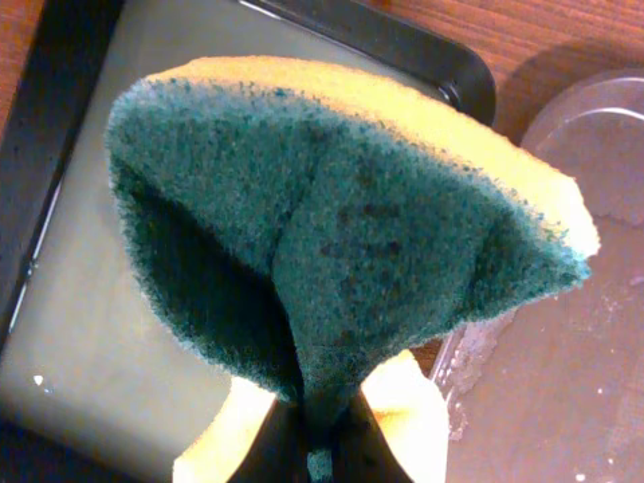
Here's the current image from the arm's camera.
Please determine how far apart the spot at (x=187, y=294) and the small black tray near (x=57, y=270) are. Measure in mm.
Approximately 198 mm.
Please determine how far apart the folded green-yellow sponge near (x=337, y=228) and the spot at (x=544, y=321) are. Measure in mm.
Approximately 194 mm.
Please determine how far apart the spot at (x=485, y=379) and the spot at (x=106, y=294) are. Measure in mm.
Approximately 205 mm.
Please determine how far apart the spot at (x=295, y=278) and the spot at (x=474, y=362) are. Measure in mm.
Approximately 182 mm.
